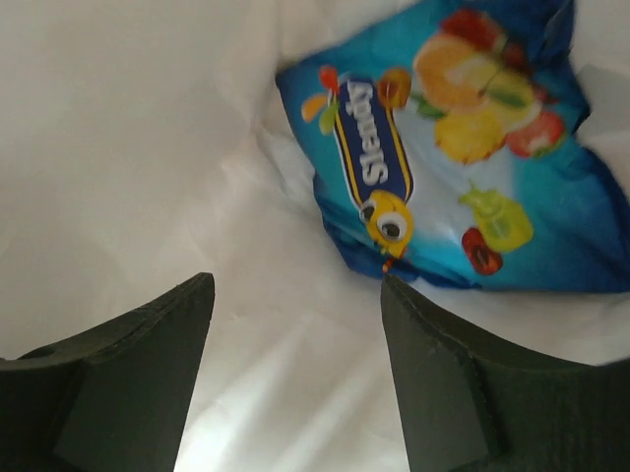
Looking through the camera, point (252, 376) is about 23.0 centimeters away.
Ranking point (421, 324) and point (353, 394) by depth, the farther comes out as point (353, 394).
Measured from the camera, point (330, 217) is 24.7 centimeters away.
